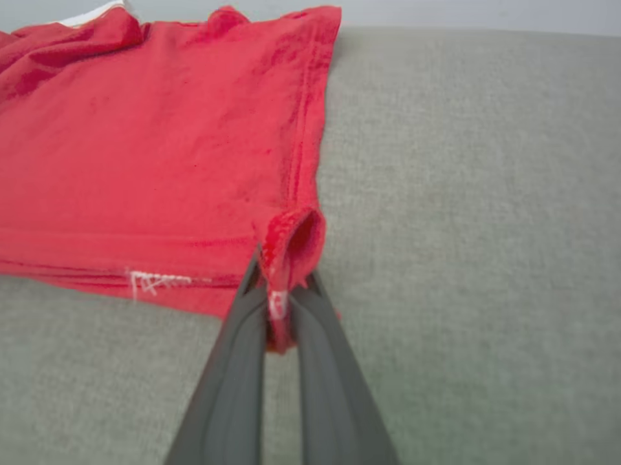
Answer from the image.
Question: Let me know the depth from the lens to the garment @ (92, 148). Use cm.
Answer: It's 18.7 centimeters away.

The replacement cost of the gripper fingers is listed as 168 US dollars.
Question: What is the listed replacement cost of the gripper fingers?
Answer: The listed replacement cost of the gripper fingers is 168 US dollars.

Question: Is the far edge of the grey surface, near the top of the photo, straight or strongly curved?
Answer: The far edge of the grey surface is straight.

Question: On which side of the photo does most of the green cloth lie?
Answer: The cloth is red rather than green, and most of it lies on the left side of the photo.

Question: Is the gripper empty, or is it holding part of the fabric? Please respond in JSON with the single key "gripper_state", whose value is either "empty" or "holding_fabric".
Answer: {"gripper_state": "holding_fabric"}

